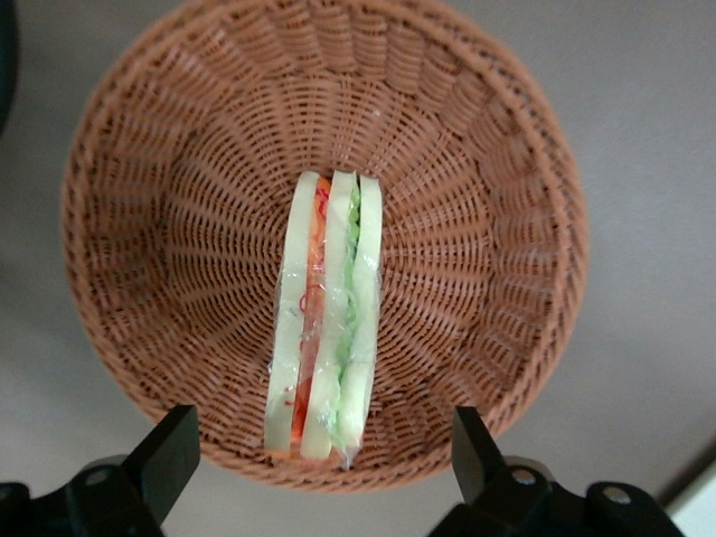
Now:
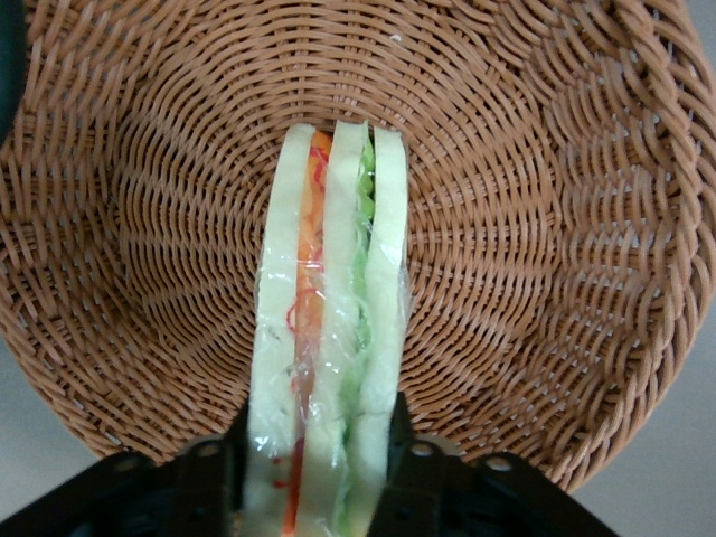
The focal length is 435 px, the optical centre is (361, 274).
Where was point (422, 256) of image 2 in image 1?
[394, 266]
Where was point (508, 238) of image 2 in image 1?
[455, 254]
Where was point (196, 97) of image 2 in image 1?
[232, 149]
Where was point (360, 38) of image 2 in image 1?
[351, 113]
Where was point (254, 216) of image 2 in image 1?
[272, 235]
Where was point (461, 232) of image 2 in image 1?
[422, 248]
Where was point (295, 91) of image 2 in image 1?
[305, 147]
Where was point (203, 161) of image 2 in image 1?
[235, 194]
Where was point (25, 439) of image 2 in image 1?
[71, 413]
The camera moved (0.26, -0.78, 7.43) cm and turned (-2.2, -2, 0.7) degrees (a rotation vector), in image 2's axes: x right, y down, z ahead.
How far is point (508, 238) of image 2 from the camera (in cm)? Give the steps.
Match in image 1: (455, 254)
Lens distortion: small
With the camera's turn undone = (455, 254) rotated by (2.2, 2, -0.7) degrees = (471, 236)
Shift in x = 471 - 508 = -37 px
Pixels from centre = 471 - 361 = 110 px
Depth = (focal length * move right - pixels from centre * move ahead) / shift = (435 * 0.26 - 110 * 7.43) / (-37) = (113.1 - 817.3) / (-37) = -704.2 / (-37) = 19.0 cm
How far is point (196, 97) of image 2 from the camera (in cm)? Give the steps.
Match in image 1: (232, 149)
Lens distortion: small
With the camera's turn undone = (232, 149) rotated by (2.2, 2, -0.7) degrees = (245, 134)
Shift in x = 245 - 196 = 49 px
Pixels from centre = 245 - 361 = -116 px
Depth = (focal length * move right - pixels from centre * move ahead) / shift = (435 * 0.26 - (-116) * 7.43) / 49 = (113.1 - (-861.88)) / 49 = 974.98 / 49 = 19.9 cm
